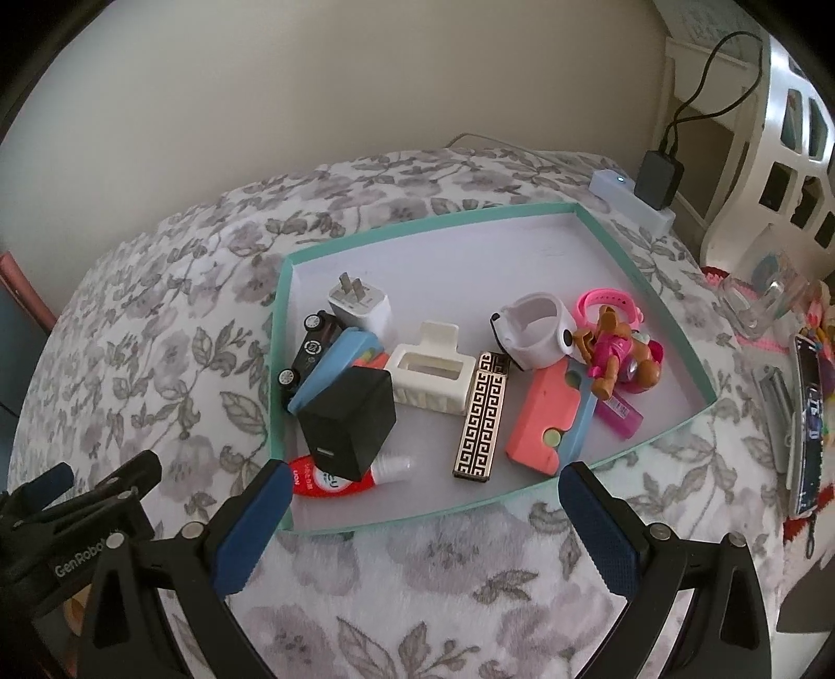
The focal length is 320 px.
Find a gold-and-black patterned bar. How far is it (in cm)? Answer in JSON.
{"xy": [483, 416], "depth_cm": 18.2}
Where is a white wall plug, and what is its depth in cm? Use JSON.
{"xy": [360, 306], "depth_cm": 19.9}
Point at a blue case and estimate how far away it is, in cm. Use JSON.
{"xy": [334, 369], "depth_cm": 18.0}
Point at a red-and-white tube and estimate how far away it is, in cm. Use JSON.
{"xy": [333, 482], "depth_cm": 16.8}
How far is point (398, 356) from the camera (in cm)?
19.4
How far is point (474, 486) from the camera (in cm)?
17.7
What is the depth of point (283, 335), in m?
0.23
